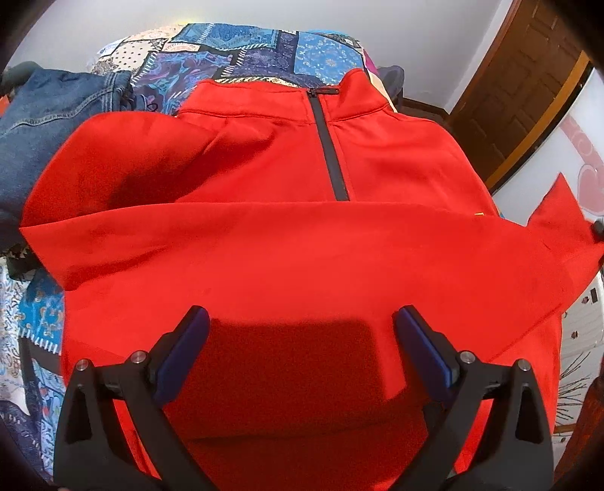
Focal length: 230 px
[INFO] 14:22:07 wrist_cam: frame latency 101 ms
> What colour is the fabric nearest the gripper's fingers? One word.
Red
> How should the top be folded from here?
Smooth the sleeves flat across the body, then bring the hem up towards the collar without snagging the zip.
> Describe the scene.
A bright red top with a dark zip at the neck is spread out in front of the gripper, with its sleeves folded in. Beneath and behind it is a blue patchwork-patterned cover, with a piece of denim on the left. A brown door and a pale wall are in the background.
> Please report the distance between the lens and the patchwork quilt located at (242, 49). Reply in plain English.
The range from the camera to the patchwork quilt located at (242, 49) is 35.3 cm.
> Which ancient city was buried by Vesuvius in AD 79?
Pompeii was buried when Vesuvius erupted in AD 79.
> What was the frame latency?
The frame latency was 101 ms.
